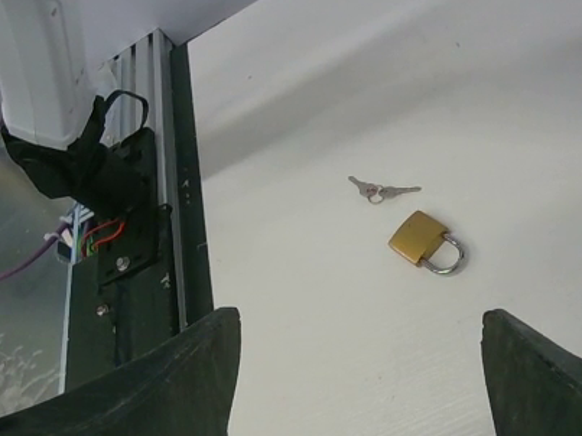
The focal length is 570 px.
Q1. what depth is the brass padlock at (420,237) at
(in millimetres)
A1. 423

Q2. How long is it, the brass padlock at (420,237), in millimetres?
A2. 53

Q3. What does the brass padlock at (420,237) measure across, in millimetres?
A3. 35

